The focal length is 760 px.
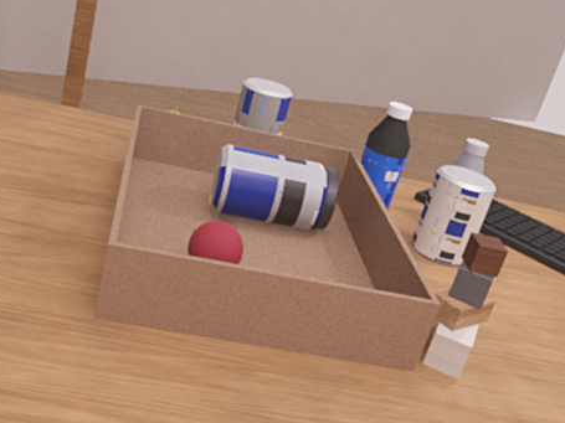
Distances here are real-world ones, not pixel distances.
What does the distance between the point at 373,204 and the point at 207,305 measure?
1.027ft

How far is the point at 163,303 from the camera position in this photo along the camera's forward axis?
2.175 ft

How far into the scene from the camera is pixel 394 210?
1104 mm

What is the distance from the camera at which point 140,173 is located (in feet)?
3.205

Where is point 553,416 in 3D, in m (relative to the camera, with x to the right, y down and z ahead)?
(0.250, 0.190, 0.719)

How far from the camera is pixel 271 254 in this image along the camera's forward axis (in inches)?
33.92

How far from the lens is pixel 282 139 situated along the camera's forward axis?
103.1 centimetres

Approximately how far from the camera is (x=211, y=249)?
748 mm

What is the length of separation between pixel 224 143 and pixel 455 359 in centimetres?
44.6

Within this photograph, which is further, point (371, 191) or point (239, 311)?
point (371, 191)

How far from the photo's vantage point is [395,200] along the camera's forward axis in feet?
3.753

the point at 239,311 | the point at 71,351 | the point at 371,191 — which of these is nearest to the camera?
the point at 71,351

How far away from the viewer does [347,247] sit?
3.068ft

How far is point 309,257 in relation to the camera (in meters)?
0.882

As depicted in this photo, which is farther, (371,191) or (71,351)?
(371,191)

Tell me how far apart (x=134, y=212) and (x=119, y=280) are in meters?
0.228

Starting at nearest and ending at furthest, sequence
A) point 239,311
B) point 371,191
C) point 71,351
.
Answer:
1. point 71,351
2. point 239,311
3. point 371,191

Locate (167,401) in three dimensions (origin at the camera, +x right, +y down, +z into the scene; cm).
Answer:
(-9.0, 14.7, 58.9)

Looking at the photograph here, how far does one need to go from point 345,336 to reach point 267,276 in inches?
3.86

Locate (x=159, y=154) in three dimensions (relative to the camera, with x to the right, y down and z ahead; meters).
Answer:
(-0.165, -0.077, 1.020)

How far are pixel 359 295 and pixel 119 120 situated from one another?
23.58 inches

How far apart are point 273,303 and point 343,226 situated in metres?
0.334
